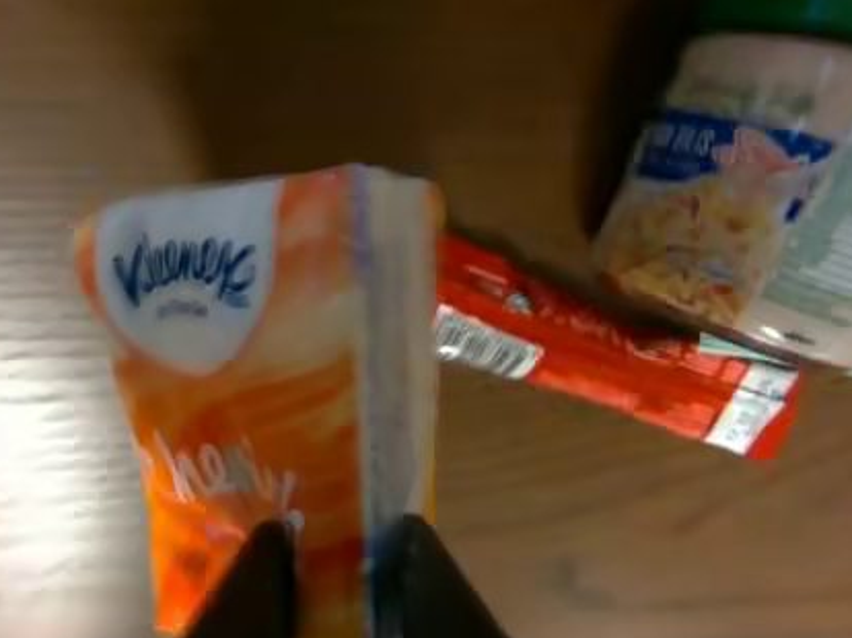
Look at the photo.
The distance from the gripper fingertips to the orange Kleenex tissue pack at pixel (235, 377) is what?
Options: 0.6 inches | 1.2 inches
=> 1.2 inches
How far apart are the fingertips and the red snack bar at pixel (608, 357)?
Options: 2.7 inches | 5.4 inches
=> 5.4 inches
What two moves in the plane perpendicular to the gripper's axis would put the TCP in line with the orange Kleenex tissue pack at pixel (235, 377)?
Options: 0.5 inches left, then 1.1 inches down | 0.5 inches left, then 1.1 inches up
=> 0.5 inches left, then 1.1 inches up
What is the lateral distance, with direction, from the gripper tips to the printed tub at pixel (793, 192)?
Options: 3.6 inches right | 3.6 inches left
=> 3.6 inches right
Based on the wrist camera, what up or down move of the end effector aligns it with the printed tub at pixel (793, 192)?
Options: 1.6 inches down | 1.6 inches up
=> 1.6 inches up
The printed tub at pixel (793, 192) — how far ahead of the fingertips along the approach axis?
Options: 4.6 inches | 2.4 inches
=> 2.4 inches
